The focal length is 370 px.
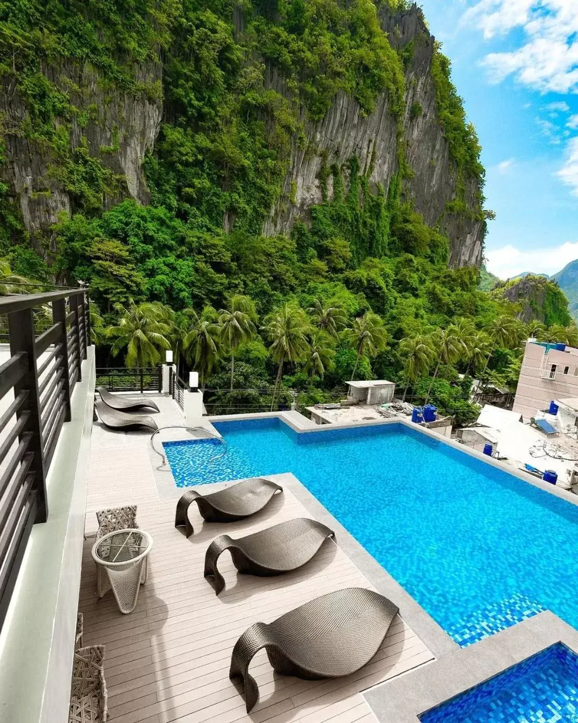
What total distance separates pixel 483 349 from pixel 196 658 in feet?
118

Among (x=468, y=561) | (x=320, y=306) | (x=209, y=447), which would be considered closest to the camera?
(x=468, y=561)

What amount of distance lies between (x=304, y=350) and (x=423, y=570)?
17993 millimetres

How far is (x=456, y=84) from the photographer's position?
49.5 metres

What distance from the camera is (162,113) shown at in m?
29.3

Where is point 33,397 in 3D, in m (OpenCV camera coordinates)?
(-1.03, 0.15, 1.49)

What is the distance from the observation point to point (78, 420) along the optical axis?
3195 millimetres

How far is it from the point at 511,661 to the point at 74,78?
113 ft

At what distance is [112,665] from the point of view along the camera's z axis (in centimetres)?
357

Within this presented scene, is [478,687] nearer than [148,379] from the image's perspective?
Yes

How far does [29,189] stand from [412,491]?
90.7 ft

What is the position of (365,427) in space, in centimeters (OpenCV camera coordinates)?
(260, 225, 1254)

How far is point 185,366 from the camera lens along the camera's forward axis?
982 inches

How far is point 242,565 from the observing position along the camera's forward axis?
15.6 feet

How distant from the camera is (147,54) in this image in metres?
27.5

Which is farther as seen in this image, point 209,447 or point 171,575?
point 209,447

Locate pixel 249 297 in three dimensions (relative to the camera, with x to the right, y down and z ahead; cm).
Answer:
(-303, -488, 2816)

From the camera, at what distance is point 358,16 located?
3888cm

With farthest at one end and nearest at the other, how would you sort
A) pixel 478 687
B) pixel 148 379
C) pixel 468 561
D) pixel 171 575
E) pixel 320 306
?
1. pixel 320 306
2. pixel 148 379
3. pixel 468 561
4. pixel 171 575
5. pixel 478 687

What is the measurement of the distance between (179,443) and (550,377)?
27.6 meters

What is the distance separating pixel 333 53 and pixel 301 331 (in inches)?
1285

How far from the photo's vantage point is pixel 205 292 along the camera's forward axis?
28500mm
